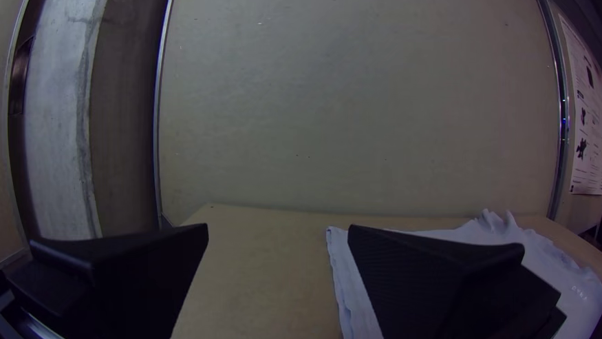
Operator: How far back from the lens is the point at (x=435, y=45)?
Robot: around 50.9 cm
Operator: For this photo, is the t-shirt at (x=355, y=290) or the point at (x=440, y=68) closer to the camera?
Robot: the t-shirt at (x=355, y=290)
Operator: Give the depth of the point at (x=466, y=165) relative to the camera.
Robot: around 56.3 cm
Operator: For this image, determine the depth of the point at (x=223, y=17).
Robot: around 50.5 cm
